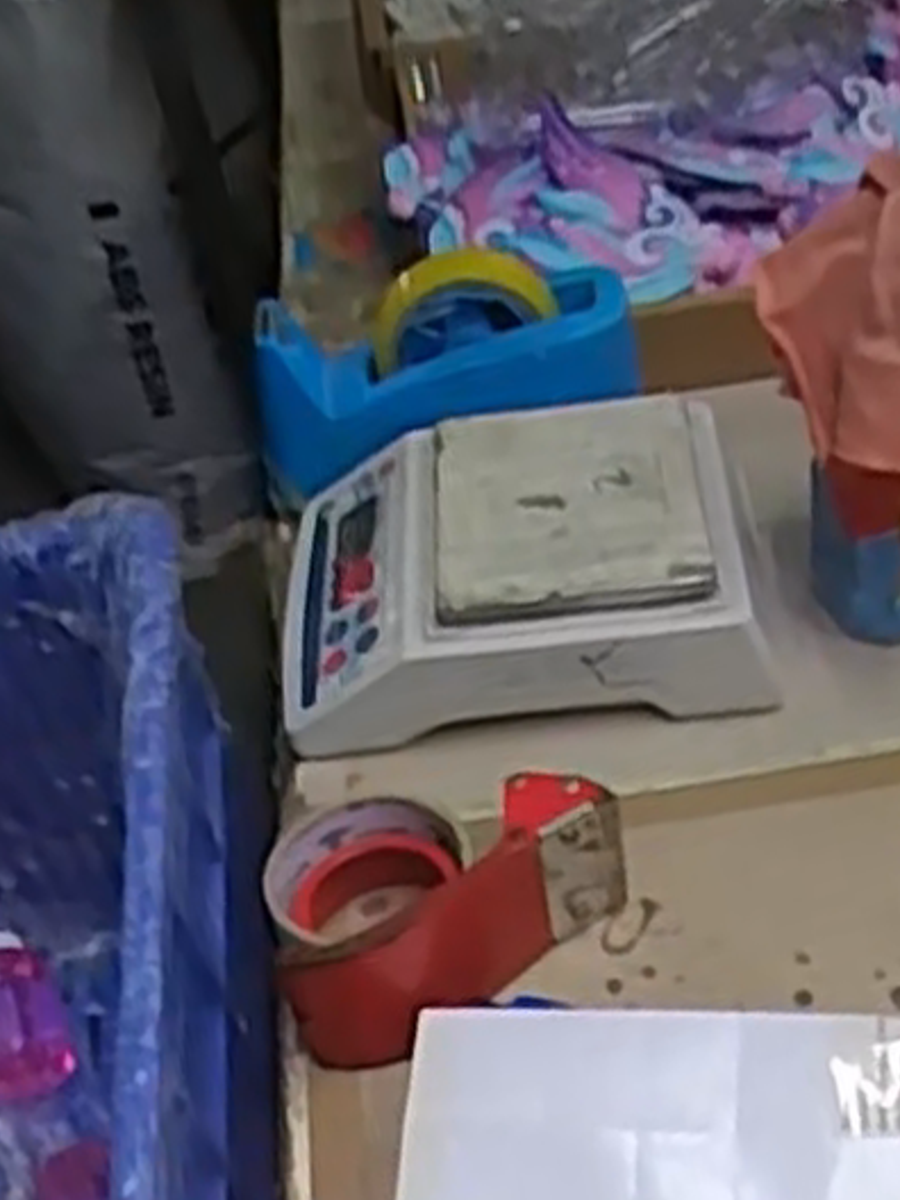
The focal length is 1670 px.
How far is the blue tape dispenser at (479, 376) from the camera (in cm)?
86.6
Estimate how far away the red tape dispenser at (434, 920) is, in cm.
67.1
